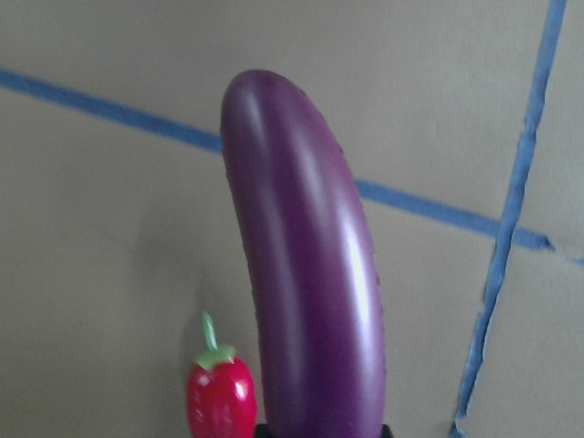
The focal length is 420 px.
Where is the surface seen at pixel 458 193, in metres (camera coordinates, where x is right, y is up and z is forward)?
(0.101, 0.017, 0.259)

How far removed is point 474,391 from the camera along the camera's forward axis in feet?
0.832

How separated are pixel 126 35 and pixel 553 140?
10.66 inches

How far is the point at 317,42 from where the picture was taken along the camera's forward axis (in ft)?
0.862

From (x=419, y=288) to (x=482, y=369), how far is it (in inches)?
2.42

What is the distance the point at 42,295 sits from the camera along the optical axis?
0.248 metres

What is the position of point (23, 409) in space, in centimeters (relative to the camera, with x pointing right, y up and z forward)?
(-15.6, -10.9, 24.4)

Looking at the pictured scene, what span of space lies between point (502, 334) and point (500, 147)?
0.373 feet

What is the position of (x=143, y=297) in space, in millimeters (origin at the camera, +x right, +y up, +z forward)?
(-88, -45, 251)

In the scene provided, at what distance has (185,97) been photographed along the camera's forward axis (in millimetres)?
258

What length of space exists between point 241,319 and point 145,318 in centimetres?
5.7

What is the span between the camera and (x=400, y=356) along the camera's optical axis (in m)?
0.252

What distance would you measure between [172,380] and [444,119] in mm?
227

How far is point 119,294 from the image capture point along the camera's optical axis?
250mm

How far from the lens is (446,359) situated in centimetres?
25.3

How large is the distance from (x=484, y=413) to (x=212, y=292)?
178mm

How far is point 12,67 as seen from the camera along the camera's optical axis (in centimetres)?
25.5

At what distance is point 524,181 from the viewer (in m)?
0.260
